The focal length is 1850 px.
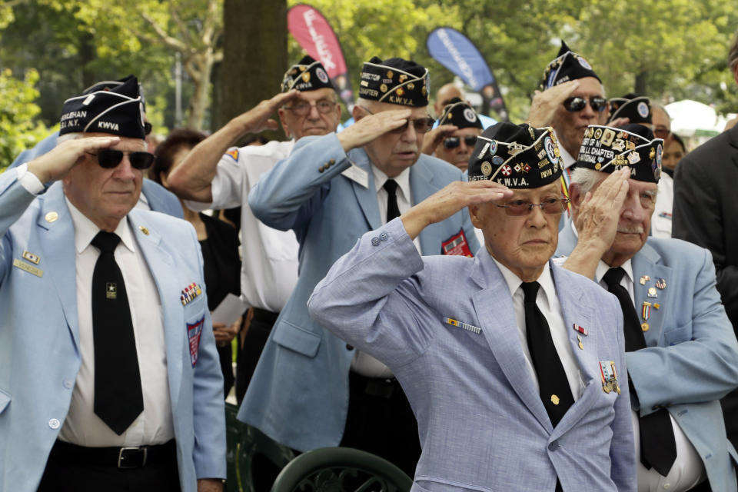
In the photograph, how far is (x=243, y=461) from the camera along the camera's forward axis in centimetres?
735

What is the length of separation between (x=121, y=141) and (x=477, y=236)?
248 cm

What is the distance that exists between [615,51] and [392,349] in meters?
59.3

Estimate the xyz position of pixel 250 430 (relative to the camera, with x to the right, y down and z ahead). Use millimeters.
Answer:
(-481, 751, 7562)

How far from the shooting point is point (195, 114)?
5000 cm

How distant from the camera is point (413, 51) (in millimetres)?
54187

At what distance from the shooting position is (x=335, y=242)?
24.8ft

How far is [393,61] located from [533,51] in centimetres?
5109

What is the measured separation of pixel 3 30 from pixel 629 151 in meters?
58.0

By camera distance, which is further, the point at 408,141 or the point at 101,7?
the point at 101,7

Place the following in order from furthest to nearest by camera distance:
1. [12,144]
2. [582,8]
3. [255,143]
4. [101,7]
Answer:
[582,8]
[101,7]
[12,144]
[255,143]

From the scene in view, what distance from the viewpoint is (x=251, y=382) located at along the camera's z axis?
7.98 metres

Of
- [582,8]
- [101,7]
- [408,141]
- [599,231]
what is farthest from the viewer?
[582,8]

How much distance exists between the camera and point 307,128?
9750 mm

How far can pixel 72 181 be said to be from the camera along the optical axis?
21.0 ft

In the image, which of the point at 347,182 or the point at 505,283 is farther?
the point at 347,182

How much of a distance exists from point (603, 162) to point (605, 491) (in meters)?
2.00

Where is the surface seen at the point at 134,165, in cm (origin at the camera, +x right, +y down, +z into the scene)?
(-81, -28, 645)

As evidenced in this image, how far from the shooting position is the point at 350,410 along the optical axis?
7.71 m

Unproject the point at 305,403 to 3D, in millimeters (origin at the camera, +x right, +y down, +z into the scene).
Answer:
(-259, 645, 7566)

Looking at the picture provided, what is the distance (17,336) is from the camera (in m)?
5.85

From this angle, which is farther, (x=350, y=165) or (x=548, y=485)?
(x=350, y=165)

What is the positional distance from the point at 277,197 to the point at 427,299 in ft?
6.93
